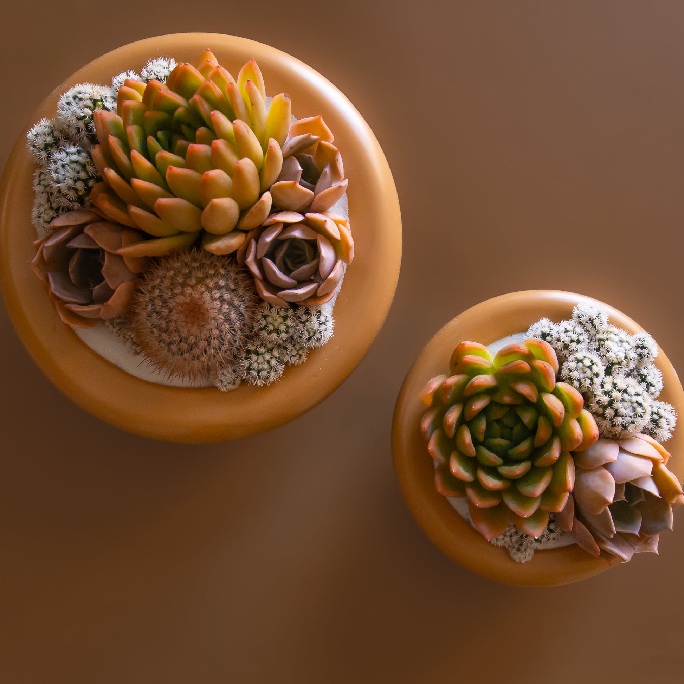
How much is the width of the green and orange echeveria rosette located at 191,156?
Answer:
87 mm
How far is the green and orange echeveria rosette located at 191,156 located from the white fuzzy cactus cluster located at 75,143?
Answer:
72 mm
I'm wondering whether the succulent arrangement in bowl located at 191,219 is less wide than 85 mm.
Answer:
No
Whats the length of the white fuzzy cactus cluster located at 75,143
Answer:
96 mm
